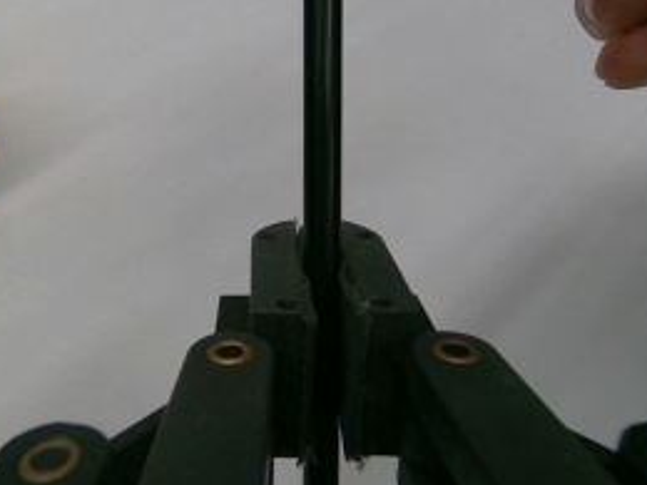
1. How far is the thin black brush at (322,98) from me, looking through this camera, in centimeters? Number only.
7.6
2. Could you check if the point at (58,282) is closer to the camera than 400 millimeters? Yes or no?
yes
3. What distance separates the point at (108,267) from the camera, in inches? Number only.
8.0
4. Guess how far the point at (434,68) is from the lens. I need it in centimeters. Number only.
29.2
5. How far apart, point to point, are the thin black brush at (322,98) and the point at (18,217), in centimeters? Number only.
19.0
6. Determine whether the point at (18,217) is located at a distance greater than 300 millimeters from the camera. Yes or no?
no
